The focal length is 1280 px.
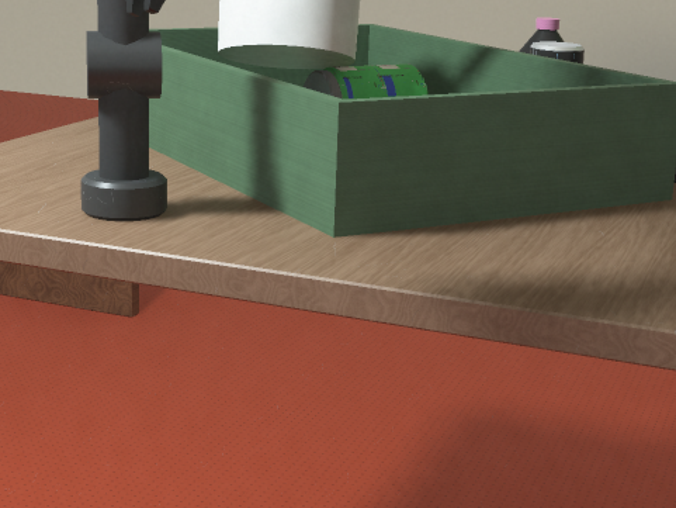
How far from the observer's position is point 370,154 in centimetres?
112.2

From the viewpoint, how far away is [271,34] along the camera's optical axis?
4.731ft

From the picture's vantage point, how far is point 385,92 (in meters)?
1.548

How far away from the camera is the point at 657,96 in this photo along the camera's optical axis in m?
1.274

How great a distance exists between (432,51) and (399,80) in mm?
105

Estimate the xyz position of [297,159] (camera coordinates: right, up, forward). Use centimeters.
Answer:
(-3.7, 8.7, 116.9)

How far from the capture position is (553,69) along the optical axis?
144.1 centimetres

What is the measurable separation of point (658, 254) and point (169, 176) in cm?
51.5

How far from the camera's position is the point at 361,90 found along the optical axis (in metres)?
1.533

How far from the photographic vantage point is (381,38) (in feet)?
5.730

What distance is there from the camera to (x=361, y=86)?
1.534 m

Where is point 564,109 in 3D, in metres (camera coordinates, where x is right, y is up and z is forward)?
(0.215, 0.138, 1.219)

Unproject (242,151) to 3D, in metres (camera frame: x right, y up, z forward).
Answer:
(-0.095, 0.102, 1.269)

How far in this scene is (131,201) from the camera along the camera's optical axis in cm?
114.4

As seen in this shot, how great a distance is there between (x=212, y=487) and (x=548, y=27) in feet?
3.984

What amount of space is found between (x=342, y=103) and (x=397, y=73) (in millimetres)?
488
